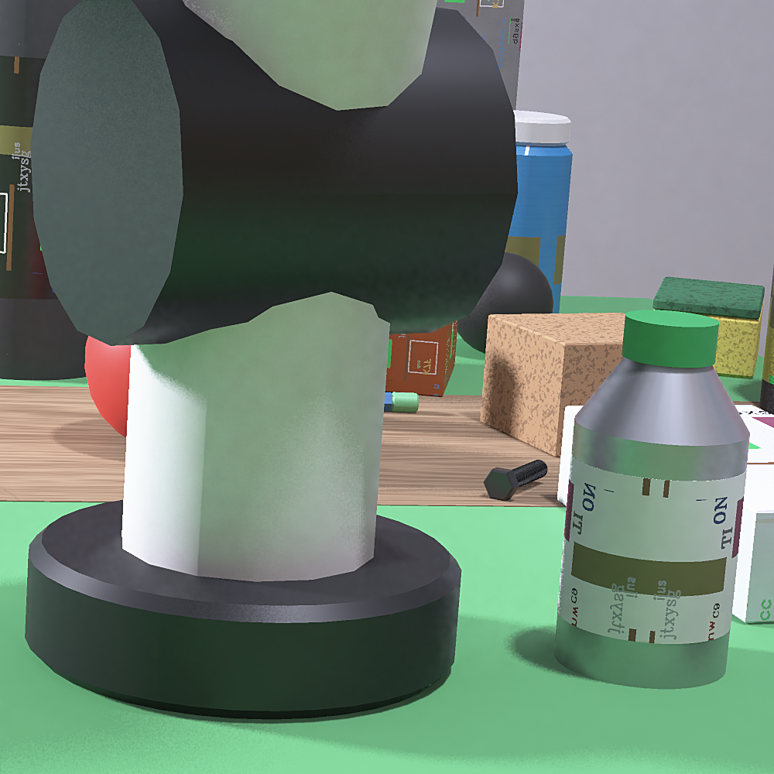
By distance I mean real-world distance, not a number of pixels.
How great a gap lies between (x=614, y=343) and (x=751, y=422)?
0.370 ft

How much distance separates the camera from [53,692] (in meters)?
0.715

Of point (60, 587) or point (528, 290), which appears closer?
point (60, 587)

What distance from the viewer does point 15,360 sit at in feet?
3.779

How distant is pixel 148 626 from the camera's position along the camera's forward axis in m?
0.699

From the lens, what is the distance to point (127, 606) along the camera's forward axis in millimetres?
700

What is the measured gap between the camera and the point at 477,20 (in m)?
1.402

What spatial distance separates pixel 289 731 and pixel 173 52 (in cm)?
19.9

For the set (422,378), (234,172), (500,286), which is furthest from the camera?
(500,286)

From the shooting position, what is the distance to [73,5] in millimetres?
1125

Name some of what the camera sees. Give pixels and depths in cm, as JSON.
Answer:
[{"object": "bottle", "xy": [654, 512], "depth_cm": 74.7}]

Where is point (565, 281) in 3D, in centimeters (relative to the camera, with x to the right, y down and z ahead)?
(34.1, -20.2, 456.1)

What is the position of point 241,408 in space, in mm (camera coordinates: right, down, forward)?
(-43, 6, 711)

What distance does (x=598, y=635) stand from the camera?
760 millimetres

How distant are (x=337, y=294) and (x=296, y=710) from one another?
0.405 feet

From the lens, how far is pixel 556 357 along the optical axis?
1064 millimetres

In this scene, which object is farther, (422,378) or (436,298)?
(422,378)

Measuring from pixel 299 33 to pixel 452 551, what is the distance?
28.2 centimetres
